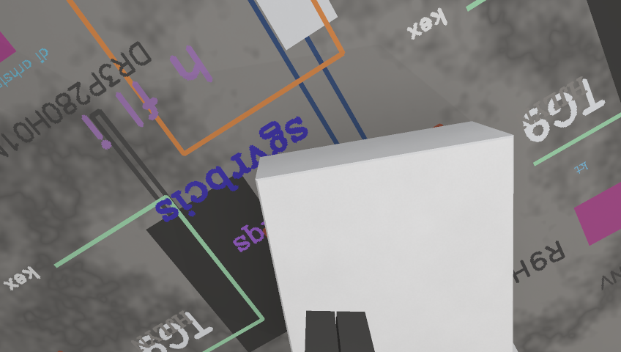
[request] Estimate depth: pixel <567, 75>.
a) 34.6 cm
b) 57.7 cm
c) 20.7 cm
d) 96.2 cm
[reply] c) 20.7 cm
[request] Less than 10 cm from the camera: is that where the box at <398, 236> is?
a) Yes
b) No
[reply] b) No
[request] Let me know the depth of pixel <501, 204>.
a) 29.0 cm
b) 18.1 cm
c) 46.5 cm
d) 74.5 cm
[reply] b) 18.1 cm
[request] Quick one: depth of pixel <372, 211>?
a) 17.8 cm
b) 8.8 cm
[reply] a) 17.8 cm
